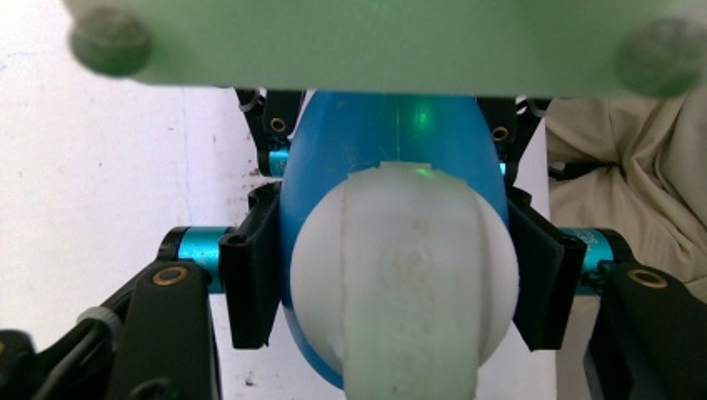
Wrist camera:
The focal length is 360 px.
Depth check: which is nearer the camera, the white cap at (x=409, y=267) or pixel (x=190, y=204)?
The white cap at (x=409, y=267)

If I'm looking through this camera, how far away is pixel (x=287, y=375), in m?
Roughly 0.308 m

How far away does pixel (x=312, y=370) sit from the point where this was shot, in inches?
Roughly 12.1 in

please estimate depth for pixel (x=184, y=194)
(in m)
Roughly 0.310 m

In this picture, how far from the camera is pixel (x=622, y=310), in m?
Roughly 0.062 m

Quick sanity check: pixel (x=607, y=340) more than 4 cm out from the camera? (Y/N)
Y

